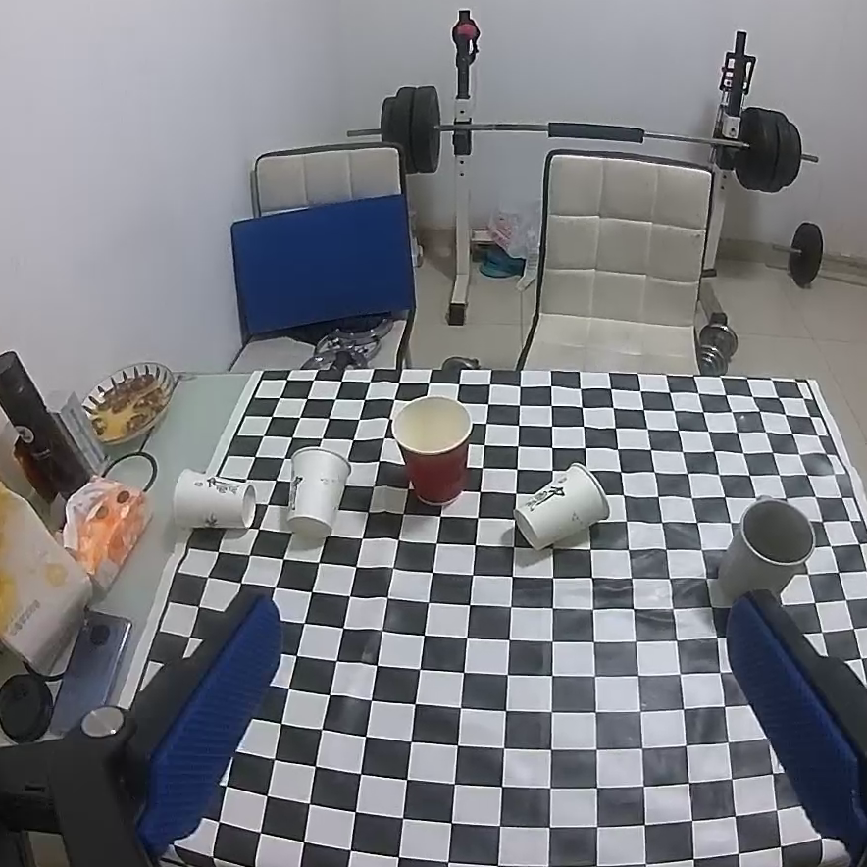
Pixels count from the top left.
Question: If your eyes travel up the frame, which of the red cup @ column 433, row 450 or the phone is the final one they meet?
(A) the red cup (B) the phone
Answer: (A)

Question: When the red cup @ column 433, row 450 and the dark bottle @ column 26, row 424 are slid together sideways, which edge of the red cup @ column 433, row 450 makes contact, left or right?
(A) right (B) left
Answer: (B)

Question: Wiping the photo from its right edge toward its left edge, which gets reached sooner, the phone or the red cup @ column 433, row 450?
(A) the phone (B) the red cup
Answer: (B)

Question: From the point of view of a person staring straight into this camera, is the bowl @ column 134, row 399 toward their right or left?
(A) right (B) left
Answer: (A)

Question: If each half of the frame held a separate inventory, which half's inventory, left or right, would be missing the phone?
(A) left (B) right
Answer: (B)

